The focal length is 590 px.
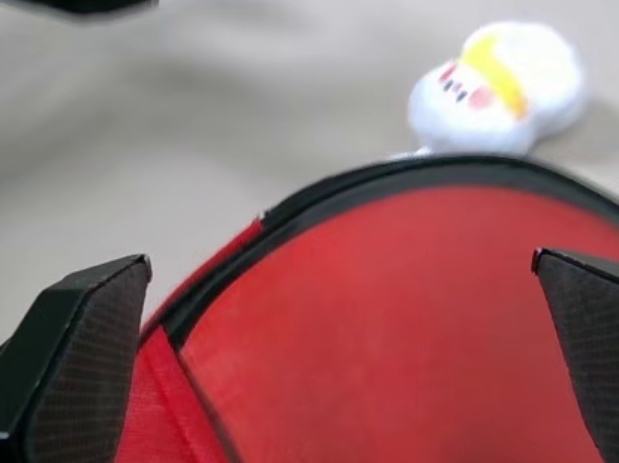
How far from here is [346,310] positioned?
0.194 meters

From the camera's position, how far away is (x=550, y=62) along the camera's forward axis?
0.236 meters

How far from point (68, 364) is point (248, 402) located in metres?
0.121

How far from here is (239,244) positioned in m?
0.214

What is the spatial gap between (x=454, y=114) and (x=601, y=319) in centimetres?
16.2

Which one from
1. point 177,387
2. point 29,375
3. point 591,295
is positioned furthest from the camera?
point 177,387

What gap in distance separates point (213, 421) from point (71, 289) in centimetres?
11.3

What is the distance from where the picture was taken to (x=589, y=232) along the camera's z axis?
0.203 metres

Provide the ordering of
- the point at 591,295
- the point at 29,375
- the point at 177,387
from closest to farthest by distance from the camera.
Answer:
the point at 29,375 → the point at 591,295 → the point at 177,387

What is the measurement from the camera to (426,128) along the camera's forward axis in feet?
0.804

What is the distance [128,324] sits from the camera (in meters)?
0.092

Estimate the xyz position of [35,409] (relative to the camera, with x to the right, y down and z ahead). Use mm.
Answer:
(-29, 19, 61)

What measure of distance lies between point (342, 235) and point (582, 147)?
0.426 ft

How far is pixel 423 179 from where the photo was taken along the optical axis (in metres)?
0.228

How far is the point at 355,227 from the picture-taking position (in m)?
0.214

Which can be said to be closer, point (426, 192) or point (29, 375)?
point (29, 375)

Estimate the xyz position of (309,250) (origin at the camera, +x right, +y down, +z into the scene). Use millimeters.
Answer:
(0, 7, 208)

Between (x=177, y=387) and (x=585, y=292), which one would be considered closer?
(x=585, y=292)

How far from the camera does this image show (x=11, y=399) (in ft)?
0.199

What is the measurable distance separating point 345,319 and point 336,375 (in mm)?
18

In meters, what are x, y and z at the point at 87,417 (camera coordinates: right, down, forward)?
(-0.028, 0.023, 0.073)

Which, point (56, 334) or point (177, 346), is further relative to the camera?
point (177, 346)

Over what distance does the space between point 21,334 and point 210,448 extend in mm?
116
